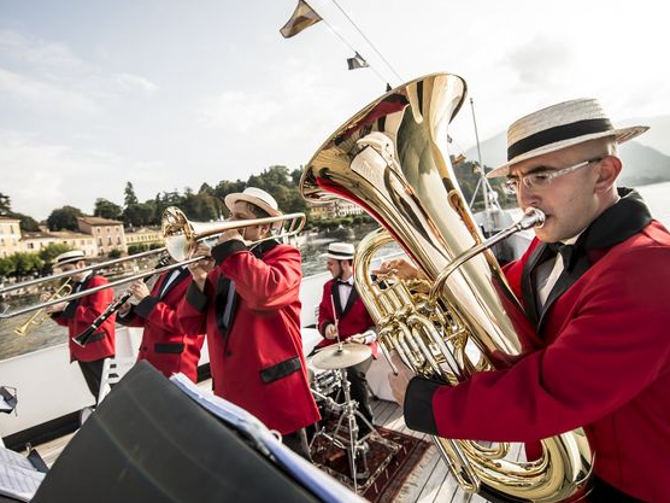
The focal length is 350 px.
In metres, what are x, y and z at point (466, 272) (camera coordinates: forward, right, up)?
(1.23, 0.45, -0.07)

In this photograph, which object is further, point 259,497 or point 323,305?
point 323,305

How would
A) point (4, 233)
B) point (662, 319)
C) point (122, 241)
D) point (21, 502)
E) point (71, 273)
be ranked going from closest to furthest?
point (662, 319) → point (21, 502) → point (71, 273) → point (4, 233) → point (122, 241)

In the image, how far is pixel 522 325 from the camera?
3.96 ft

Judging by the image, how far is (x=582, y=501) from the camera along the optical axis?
1.19 metres

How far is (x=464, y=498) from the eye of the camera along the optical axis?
2712 mm

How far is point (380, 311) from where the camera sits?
1560mm

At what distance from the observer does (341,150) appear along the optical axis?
4.84 ft

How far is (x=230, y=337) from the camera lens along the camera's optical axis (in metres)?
2.33

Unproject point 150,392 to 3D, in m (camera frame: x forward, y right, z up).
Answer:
(0.81, -0.43, -0.32)

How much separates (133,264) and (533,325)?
3912 millimetres

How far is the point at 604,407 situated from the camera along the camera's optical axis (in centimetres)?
93

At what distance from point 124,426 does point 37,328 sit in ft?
30.8

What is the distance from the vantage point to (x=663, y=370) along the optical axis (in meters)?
0.97

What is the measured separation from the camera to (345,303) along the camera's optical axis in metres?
4.39

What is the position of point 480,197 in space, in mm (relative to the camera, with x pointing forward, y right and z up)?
(47814, 19273, 7255)

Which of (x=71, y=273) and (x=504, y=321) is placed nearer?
(x=504, y=321)

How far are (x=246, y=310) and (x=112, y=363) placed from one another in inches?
109

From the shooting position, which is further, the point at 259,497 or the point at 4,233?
the point at 4,233

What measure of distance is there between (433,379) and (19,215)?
1157 cm

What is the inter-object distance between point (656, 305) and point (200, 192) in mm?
13941

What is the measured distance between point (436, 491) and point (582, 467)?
2077 millimetres

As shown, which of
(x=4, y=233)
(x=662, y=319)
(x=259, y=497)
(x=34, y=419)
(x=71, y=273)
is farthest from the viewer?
(x=4, y=233)
